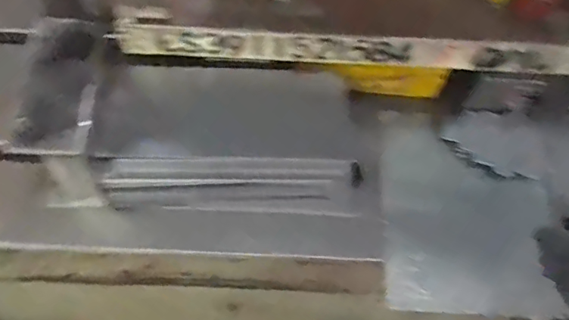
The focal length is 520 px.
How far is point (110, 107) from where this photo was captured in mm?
584

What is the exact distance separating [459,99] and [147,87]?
444 mm

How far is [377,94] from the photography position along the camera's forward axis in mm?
704

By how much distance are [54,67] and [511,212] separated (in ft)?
1.836

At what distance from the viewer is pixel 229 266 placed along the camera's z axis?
24.37 inches

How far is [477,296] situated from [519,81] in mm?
267

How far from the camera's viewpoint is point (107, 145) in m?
0.572

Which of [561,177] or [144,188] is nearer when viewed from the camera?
[144,188]

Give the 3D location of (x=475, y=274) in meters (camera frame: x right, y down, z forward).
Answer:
(0.224, 0.134, 0.616)

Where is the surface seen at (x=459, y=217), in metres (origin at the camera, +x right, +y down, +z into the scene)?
(0.215, 0.071, 0.646)

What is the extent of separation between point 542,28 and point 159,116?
21.66 inches

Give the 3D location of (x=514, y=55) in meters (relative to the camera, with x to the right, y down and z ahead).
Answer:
(0.266, -0.121, 0.612)

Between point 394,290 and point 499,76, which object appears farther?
point 499,76

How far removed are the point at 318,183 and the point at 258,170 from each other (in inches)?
2.87

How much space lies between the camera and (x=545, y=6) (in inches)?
24.70

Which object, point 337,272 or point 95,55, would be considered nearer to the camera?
point 95,55

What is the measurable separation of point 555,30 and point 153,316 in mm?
966

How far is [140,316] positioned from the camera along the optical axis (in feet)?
3.876

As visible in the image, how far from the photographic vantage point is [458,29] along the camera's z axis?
0.681 m

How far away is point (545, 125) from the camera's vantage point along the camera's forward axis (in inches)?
27.64

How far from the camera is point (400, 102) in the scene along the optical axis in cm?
71.8
